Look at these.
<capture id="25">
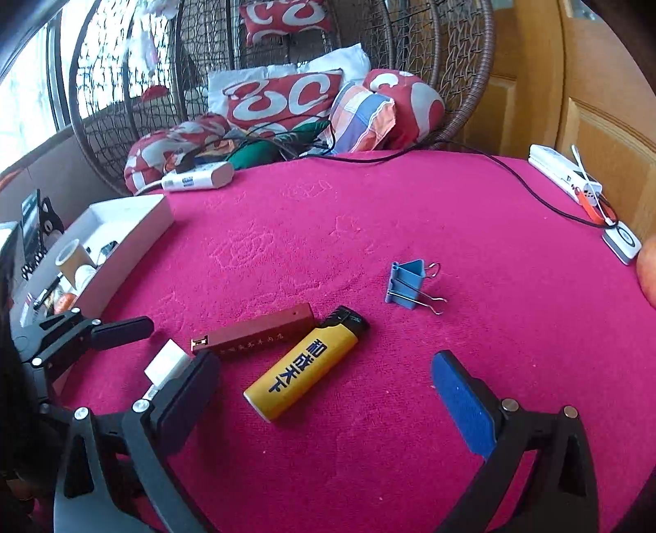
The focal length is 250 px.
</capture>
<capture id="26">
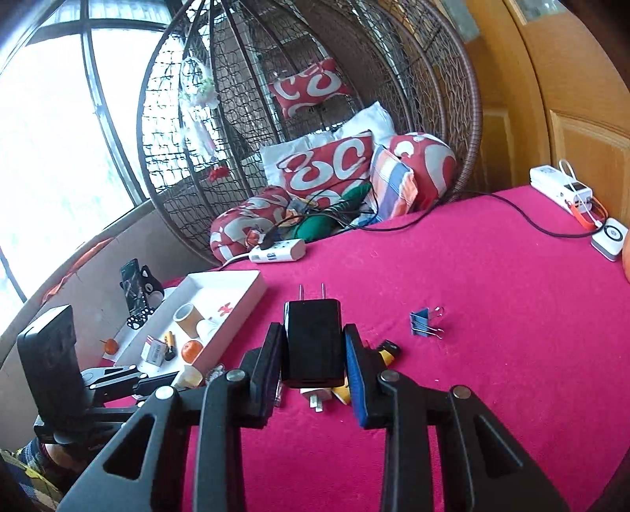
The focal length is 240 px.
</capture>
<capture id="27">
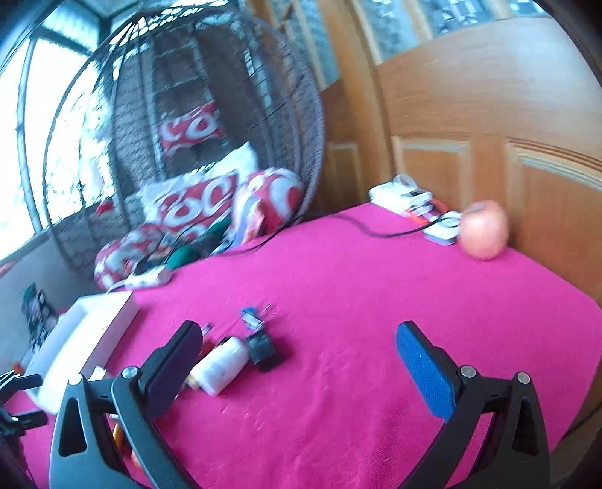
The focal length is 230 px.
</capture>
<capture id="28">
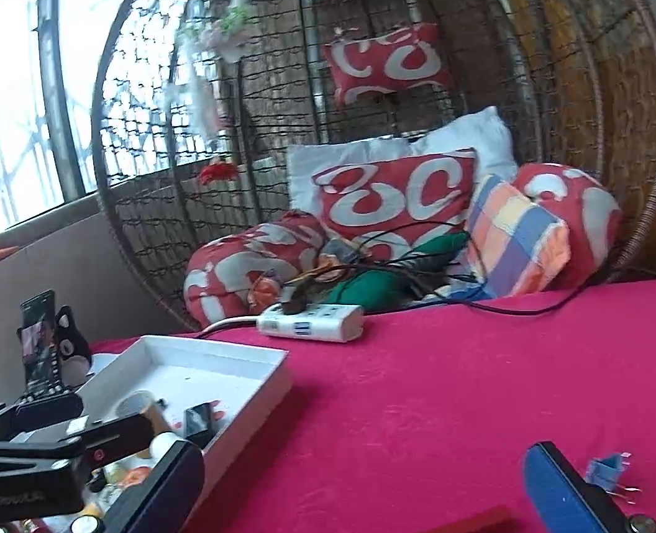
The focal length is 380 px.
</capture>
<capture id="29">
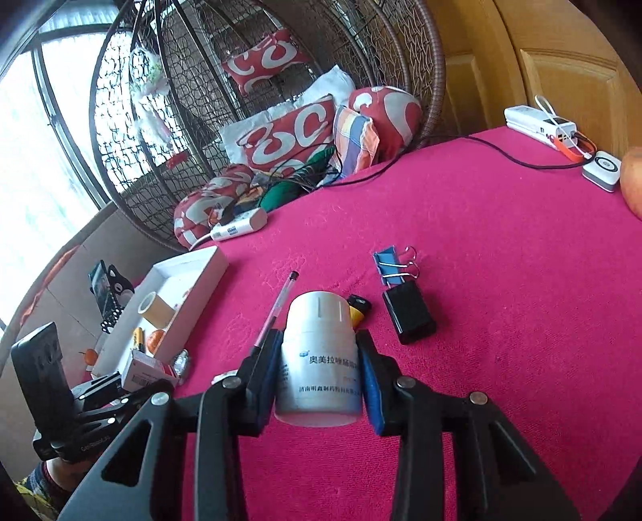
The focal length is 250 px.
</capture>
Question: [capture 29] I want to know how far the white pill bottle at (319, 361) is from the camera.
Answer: I'd say 9.1 centimetres.

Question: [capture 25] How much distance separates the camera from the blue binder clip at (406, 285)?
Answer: It's about 14.5 centimetres away.

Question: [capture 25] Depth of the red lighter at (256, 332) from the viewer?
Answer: Its depth is about 13.9 centimetres.

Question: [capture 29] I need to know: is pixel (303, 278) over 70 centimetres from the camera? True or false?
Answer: False.

